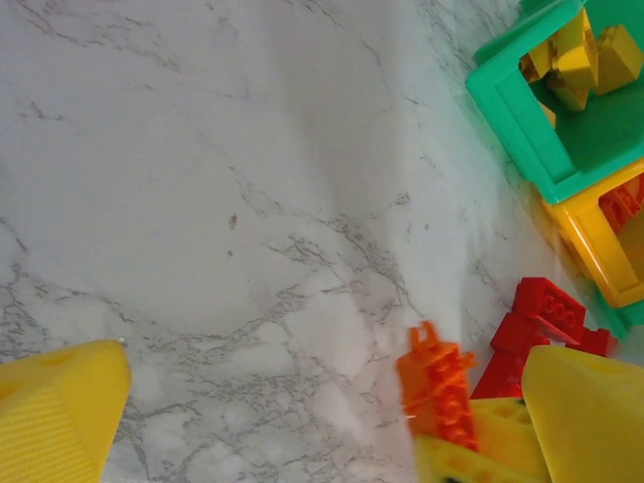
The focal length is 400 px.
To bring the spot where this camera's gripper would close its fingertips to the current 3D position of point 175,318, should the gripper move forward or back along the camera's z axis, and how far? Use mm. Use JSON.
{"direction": "forward", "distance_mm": 86}

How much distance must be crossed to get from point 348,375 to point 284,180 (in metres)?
0.117

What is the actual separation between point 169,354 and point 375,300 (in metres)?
0.121

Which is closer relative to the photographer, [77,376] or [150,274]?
[77,376]

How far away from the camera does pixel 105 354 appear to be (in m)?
0.087

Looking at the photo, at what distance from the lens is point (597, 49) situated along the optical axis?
0.314m

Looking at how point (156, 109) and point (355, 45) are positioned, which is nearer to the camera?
point (156, 109)

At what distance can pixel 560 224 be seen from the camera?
31.5 cm

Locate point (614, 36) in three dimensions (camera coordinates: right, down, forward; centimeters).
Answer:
(24.1, -16.6, 32.0)

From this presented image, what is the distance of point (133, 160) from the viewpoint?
0.177 meters

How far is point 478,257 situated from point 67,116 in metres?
0.267

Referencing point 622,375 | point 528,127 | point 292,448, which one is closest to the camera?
point 622,375

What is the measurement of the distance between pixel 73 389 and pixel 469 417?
0.190 meters

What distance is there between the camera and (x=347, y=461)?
221mm

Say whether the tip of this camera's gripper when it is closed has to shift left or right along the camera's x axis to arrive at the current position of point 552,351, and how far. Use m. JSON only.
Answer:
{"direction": "right", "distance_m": 0.049}

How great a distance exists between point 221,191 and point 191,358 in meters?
0.082

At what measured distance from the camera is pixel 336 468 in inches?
8.55

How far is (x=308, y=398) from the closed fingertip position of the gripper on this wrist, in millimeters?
130

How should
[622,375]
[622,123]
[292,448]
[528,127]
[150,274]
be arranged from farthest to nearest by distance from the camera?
[622,123]
[528,127]
[292,448]
[150,274]
[622,375]

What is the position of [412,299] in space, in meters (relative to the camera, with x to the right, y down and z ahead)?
(0.059, 0.039, 0.256)

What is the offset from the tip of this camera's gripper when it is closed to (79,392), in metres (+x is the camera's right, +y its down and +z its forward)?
(-0.049, 0.001, -0.017)

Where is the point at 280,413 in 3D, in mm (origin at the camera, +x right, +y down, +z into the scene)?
(-21, 90, 203)

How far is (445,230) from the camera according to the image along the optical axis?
0.909 ft

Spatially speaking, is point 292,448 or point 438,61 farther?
point 438,61

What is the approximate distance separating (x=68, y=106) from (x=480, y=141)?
0.890 ft

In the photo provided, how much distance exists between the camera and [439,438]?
194mm

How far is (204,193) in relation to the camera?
0.632ft
